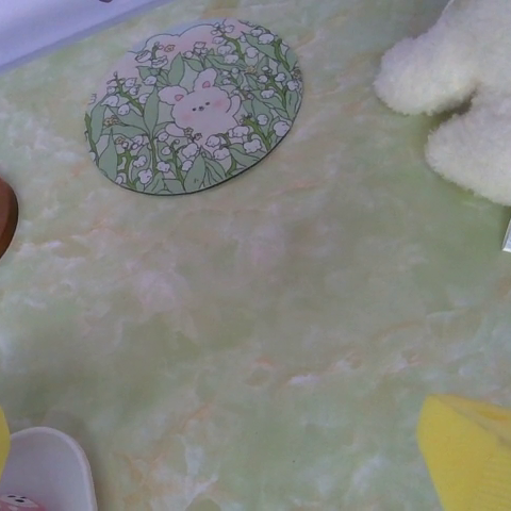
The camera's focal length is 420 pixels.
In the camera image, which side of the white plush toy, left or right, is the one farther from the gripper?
Right

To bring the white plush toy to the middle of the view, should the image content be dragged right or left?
Left

